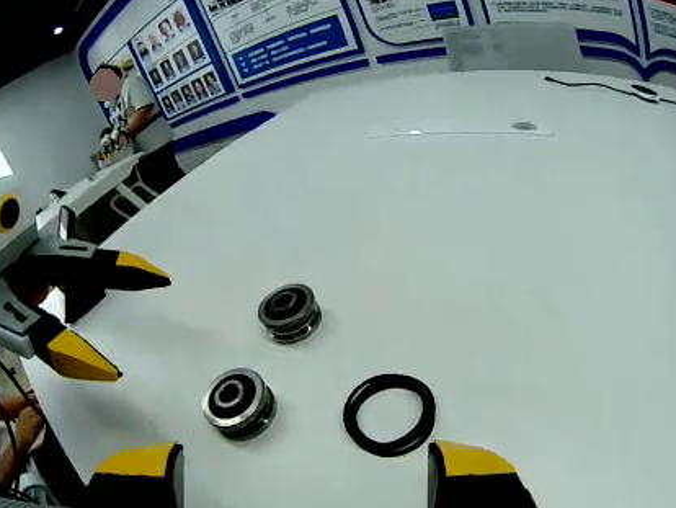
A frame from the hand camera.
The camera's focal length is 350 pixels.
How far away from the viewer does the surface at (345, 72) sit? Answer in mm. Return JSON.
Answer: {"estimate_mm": 2230}
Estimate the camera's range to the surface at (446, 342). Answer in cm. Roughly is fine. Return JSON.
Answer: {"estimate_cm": 19}
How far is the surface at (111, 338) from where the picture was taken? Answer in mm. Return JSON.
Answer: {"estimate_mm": 292}
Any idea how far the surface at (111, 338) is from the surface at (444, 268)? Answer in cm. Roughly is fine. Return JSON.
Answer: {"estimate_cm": 32}
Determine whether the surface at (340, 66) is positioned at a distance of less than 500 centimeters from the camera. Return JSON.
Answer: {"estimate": true}
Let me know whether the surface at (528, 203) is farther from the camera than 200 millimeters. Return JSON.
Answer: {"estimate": true}
